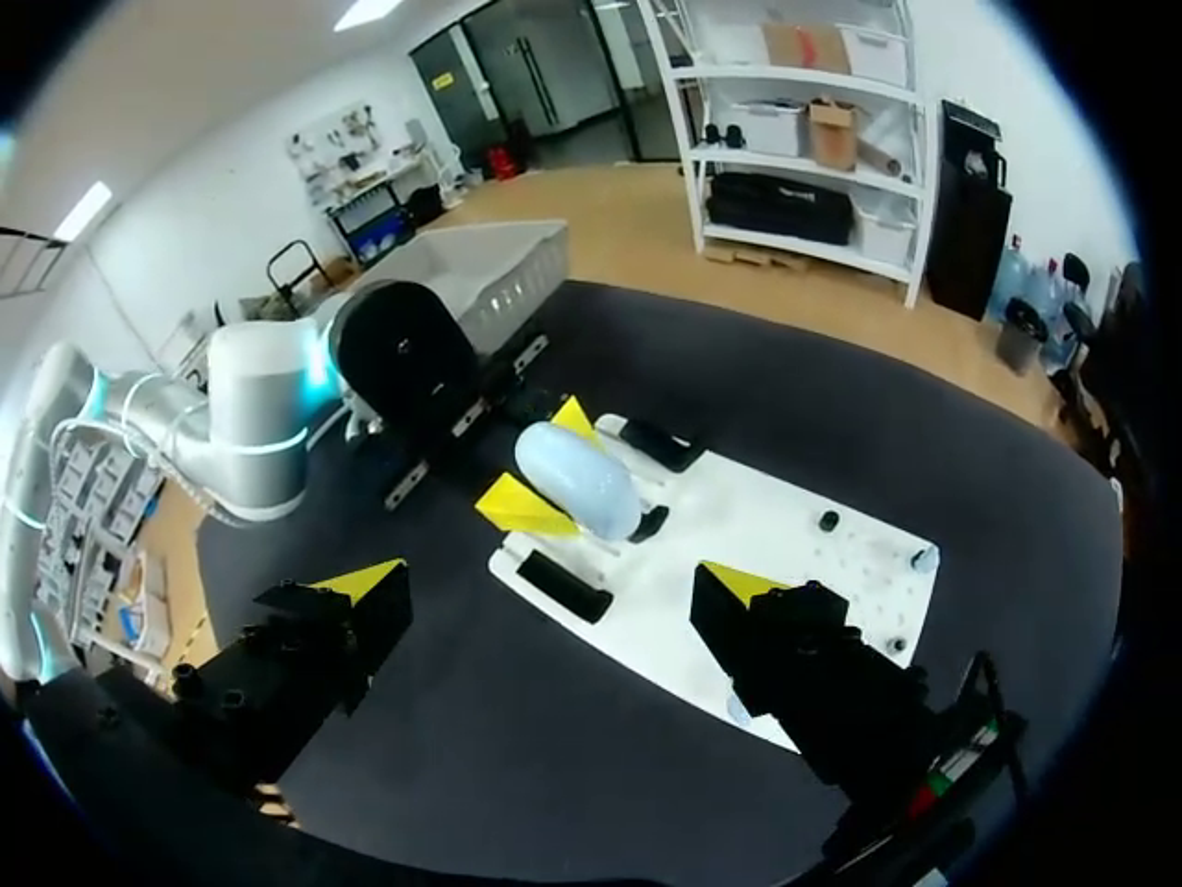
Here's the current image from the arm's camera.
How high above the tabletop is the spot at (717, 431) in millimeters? 0 millimeters.
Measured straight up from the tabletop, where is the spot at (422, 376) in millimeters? 139 millimeters.
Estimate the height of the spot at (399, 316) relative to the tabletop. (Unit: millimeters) 173 millimeters.
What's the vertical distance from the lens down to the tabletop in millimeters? 254 millimeters.
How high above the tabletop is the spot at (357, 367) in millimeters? 166 millimeters.
